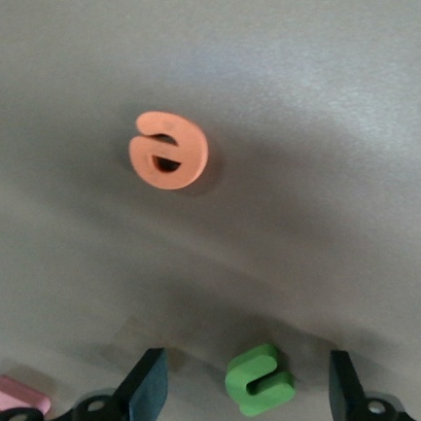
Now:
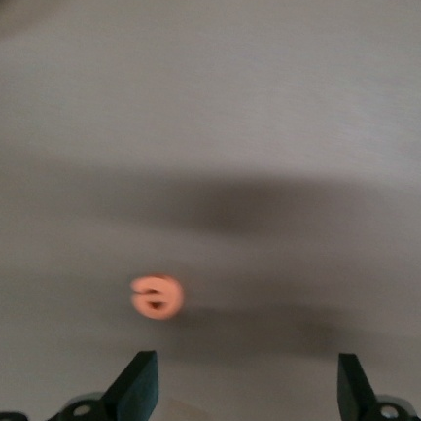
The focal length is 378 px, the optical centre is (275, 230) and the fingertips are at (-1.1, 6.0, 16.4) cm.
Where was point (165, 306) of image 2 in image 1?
[179, 169]
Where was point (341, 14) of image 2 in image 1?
out of view
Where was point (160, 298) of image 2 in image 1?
[174, 154]
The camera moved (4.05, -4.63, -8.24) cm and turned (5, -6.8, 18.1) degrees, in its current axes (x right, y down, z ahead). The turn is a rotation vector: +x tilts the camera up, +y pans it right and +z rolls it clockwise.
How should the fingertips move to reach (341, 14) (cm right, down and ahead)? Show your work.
Match in image 1: out of view, so can't triangulate
Estimated depth ≈ 19.0 cm
Right of the camera ≈ 3.4 cm
Down from the camera ≈ -11.0 cm
Offset = (right, down, depth) − fingertips = (3.4, -11.0, 19.0) − (-1.1, 6.0, 16.4) = (4.5, -17.0, 2.6) cm
Between the fingers? no
